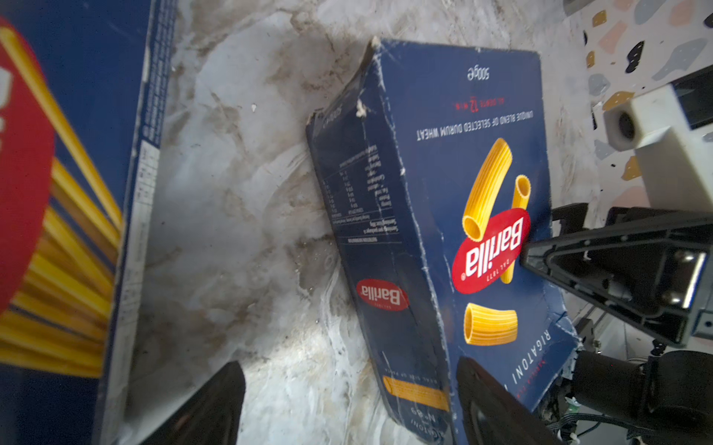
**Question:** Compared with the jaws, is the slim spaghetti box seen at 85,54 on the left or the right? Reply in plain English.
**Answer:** The side of the gripper that the slim spaghetti box seen at 85,54 is on is the left.

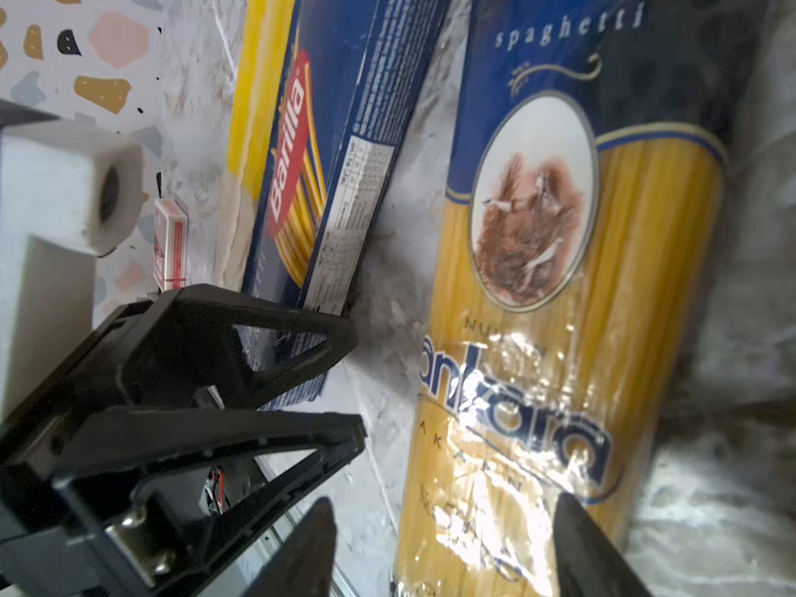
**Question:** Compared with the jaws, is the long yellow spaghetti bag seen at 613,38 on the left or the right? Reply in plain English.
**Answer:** The side of the gripper that the long yellow spaghetti bag seen at 613,38 is on is the right.

